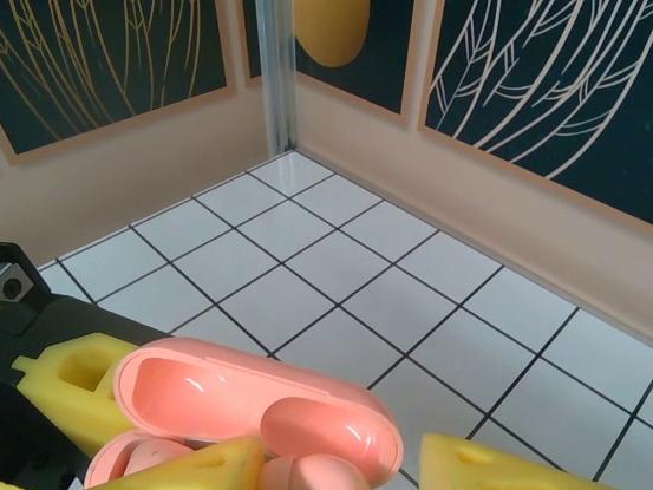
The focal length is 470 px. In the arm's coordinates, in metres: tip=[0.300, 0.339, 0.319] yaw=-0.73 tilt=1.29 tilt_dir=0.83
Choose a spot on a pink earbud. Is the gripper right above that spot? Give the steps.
Pink earbud: pixel (309, 489)
Where the gripper would land: (341, 460)
Gap right in the image ≈ -0.006 m
Gap up in the image ≈ -0.008 m
Image right, in the arm's axes = (cos(yaw), sin(yaw)) = (cos(-0.73), sin(-0.73)) = (0.745, -0.667)
Image up, in the arm's axes = (-sin(yaw), cos(yaw)) = (0.667, 0.745)
Move = gap right * image right + gap up * image up = -0.006 * (0.745, -0.667) + (-0.008) * (0.667, 0.745) = (-0.010, -0.002) m
New position = tip + move = (0.300, 0.339) + (-0.010, -0.002) = (0.290, 0.337) m
Distance to move = sqrt((-0.010)^2 + (-0.002)^2) = 0.010 m
Lined up (within 0.02 m)? 0.010 < 0.02, so yes
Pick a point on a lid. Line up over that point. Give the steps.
Lid: pixel (250, 403)
Where the gripper would land: (341, 460)
Gap right in the image ≈ -0.019 m
Gap up in the image ≈ 0.009 m
Image right, in the arm's axes = (cos(yaw), sin(yaw)) = (cos(-0.73), sin(-0.73)) = (0.745, -0.667)
Image up, in the arm's axes = (-sin(yaw), cos(yaw)) = (0.667, 0.745)
Move = gap right * image right + gap up * image up = -0.019 * (0.745, -0.667) + 0.009 * (0.667, 0.745) = (-0.008, 0.019) m
New position = tip + move = (0.300, 0.339) + (-0.008, 0.019) = (0.292, 0.358) m
Distance to move = sqrt((-0.008)^2 + 0.019^2) = 0.021 m
Lined up to begin with (within 0.02 m)? 0.021 >= 0.02, so no
